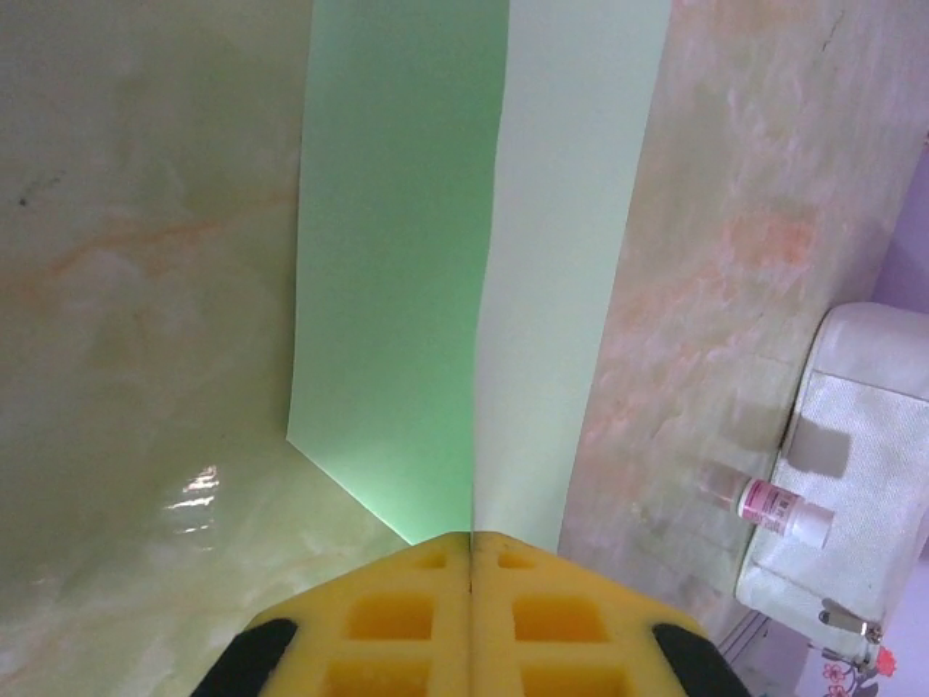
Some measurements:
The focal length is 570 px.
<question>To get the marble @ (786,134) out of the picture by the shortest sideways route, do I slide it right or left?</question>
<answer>right</answer>
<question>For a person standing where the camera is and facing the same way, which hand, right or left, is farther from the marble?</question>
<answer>left</answer>
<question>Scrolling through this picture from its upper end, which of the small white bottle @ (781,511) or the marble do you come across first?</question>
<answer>the marble</answer>
